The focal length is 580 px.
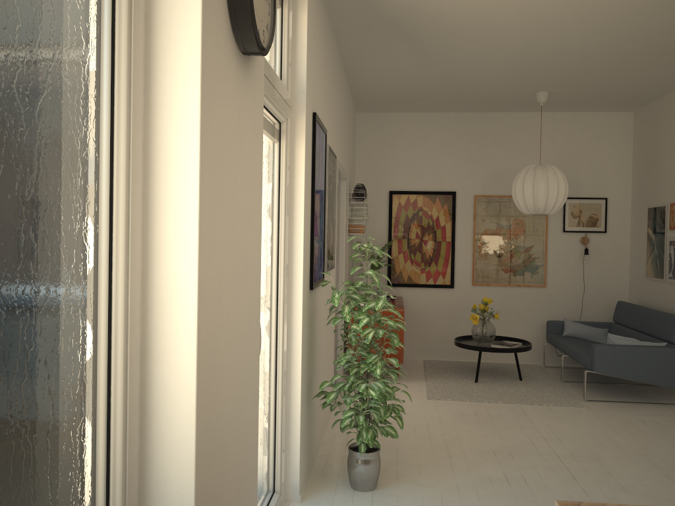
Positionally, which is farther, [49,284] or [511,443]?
[511,443]

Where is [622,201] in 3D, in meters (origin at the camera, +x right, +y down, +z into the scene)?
(3.25, -0.54, 6.67)

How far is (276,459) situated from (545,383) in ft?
11.8

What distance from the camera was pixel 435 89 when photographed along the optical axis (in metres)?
5.83

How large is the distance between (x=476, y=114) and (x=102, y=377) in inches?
244

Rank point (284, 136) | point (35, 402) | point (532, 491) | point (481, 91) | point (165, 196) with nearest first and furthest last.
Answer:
point (35, 402), point (165, 196), point (284, 136), point (532, 491), point (481, 91)

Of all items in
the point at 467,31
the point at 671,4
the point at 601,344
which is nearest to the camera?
the point at 671,4

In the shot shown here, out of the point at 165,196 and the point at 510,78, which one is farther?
the point at 510,78

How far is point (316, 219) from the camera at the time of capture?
342cm

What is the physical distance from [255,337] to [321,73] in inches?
84.5

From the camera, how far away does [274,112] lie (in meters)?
2.74

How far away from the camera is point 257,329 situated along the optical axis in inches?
80.1

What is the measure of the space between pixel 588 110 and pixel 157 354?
21.0ft

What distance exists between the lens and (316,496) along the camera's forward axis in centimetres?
316

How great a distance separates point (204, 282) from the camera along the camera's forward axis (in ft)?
4.75

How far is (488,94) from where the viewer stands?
598 centimetres

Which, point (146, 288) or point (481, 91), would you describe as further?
point (481, 91)

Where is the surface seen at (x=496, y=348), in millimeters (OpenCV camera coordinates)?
(1500, 948, 5531)

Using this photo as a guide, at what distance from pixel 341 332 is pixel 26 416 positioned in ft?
15.3

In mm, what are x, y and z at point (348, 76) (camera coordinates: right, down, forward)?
(101, -1593, 5414)

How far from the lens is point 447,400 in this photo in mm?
5095

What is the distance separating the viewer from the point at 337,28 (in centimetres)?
417

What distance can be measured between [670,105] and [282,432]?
16.6 feet
